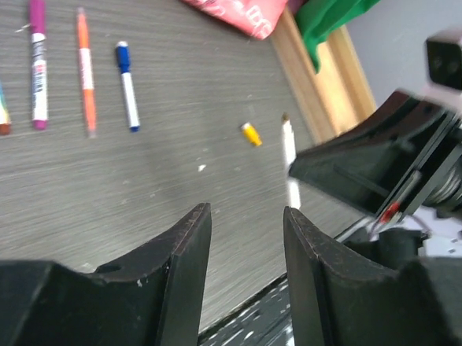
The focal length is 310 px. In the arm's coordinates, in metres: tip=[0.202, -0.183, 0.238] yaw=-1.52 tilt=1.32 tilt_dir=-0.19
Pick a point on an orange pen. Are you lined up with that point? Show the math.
Orange pen: at (85, 53)
Where the gripper would land if lowered vertically: (95, 249)
Error right in the image ≈ -0.049 m
Error up in the image ≈ 0.208 m
Image right, in the arm's axes = (cos(yaw), sin(yaw)) = (cos(-1.52), sin(-1.52)) = (0.051, -0.999)
Image up, in the arm's axes = (-sin(yaw), cos(yaw)) = (0.999, 0.051)
Move = error right · image right + error up · image up = -0.049 · (0.051, -0.999) + 0.208 · (0.999, 0.051) = (0.205, 0.060) m
New position = tip + move = (0.202, -0.183) + (0.205, 0.060) = (0.407, -0.123) m
Length of the move = √(0.205² + 0.060²) = 0.214 m
Lined up (within 0.02 m)? 0.214 ≥ 0.02, so no
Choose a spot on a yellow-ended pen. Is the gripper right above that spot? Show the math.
Yellow-ended pen: at (249, 130)
Where the gripper would land if lowered vertically: (95, 249)
Error right in the image ≈ 0.191 m
Error up in the image ≈ 0.196 m
Image right, in the arm's axes = (cos(yaw), sin(yaw)) = (cos(-1.52), sin(-1.52)) = (0.051, -0.999)
Image up, in the arm's axes = (-sin(yaw), cos(yaw)) = (0.999, 0.051)
Move = error right · image right + error up · image up = 0.191 · (0.051, -0.999) + 0.196 · (0.999, 0.051) = (0.206, -0.181) m
New position = tip + move = (0.202, -0.183) + (0.206, -0.181) = (0.408, -0.364) m
Length of the move = √(0.206² + (-0.181)²) = 0.274 m
Lined up (within 0.02 m)? 0.274 ≥ 0.02, so no
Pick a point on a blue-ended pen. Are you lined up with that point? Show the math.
Blue-ended pen: at (121, 50)
Where the gripper would land if lowered vertically: (95, 249)
Error right in the image ≈ -0.015 m, after correcting for the viewing angle (in raw pixels, the point is right of the landing spot)
Error up in the image ≈ 0.226 m
Image right, in the arm's axes = (cos(yaw), sin(yaw)) = (cos(-1.52), sin(-1.52)) = (0.051, -0.999)
Image up, in the arm's axes = (-sin(yaw), cos(yaw)) = (0.999, 0.051)
Move = error right · image right + error up · image up = -0.015 · (0.051, -0.999) + 0.226 · (0.999, 0.051) = (0.225, 0.027) m
New position = tip + move = (0.202, -0.183) + (0.225, 0.027) = (0.427, -0.156) m
Length of the move = √(0.225² + 0.027²) = 0.227 m
Lined up (within 0.02 m)? 0.227 ≥ 0.02, so no
